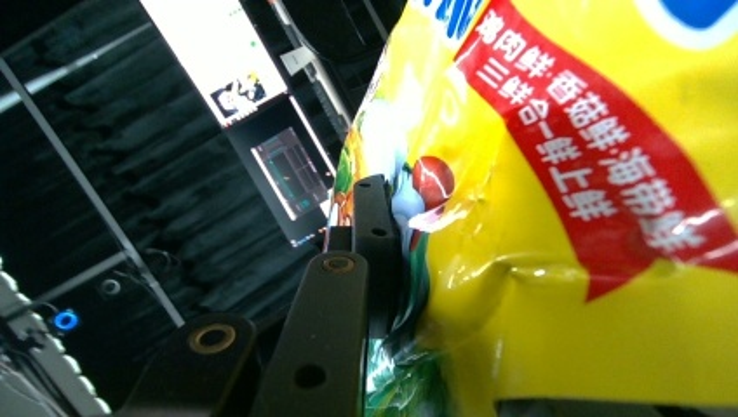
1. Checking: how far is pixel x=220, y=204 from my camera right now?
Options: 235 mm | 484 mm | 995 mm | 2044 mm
2044 mm
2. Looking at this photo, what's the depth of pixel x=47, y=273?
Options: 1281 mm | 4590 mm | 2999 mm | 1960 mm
1960 mm
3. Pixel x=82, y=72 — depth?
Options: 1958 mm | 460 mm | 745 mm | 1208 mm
1958 mm
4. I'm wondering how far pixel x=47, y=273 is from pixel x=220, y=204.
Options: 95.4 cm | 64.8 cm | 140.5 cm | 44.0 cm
95.4 cm
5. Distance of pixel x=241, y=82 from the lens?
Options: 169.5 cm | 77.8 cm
169.5 cm
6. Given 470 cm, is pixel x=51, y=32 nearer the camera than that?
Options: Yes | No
Yes
